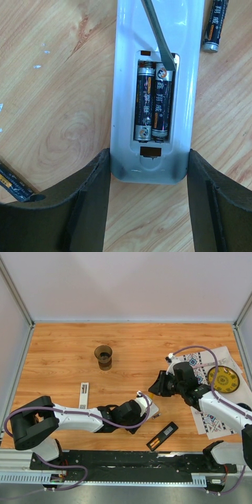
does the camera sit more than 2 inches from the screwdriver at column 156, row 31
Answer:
Yep
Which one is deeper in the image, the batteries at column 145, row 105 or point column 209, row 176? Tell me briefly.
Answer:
The batteries at column 145, row 105, I'd say.
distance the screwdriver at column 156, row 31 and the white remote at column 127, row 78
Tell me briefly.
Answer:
About 1.1 inches, straight-line.
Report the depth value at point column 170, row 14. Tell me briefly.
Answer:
Somewhere near 4.8 inches.
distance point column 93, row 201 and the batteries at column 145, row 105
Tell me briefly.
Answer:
~2.3 inches
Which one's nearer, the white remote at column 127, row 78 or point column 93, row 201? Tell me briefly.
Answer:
I'd say point column 93, row 201.
